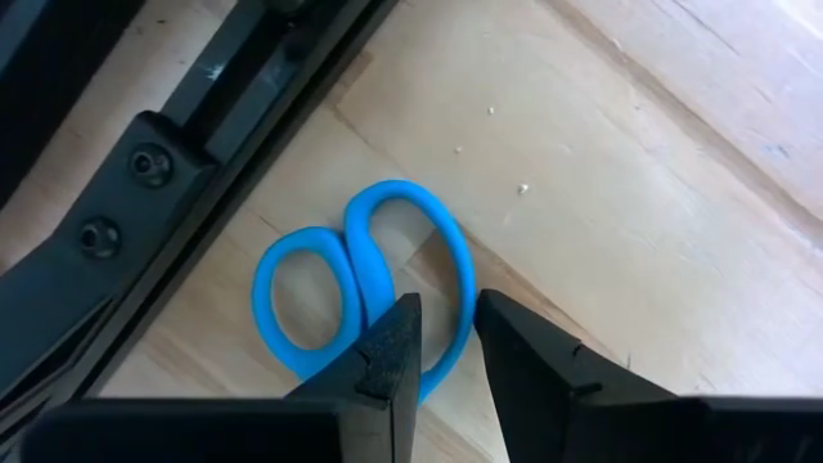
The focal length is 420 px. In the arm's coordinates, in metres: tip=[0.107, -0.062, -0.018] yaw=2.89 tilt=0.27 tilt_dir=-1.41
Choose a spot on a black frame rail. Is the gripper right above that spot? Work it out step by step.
Black frame rail: pixel (193, 167)
Going straight down, the gripper lands at: (453, 307)
Error right in the image ≈ -0.052 m
Error up in the image ≈ 0.035 m
Image right, in the arm's axes = (cos(yaw), sin(yaw)) = (cos(2.89), sin(2.89)) = (-0.969, 0.249)
Image up, in the arm's axes = (-sin(yaw), cos(yaw)) = (-0.249, -0.969)
Move = error right × image right + error up × image up = -0.052 × (-0.969, 0.249) + 0.035 × (-0.249, -0.969) = (0.042, -0.047) m
Target = tip + move = (0.107, -0.062) + (0.042, -0.047) = (0.149, -0.109) m
Length of the move = √(0.042² + (-0.047)²) = 0.063 m
Lined up (within 0.02 m)? 0.063 ≥ 0.02, so no
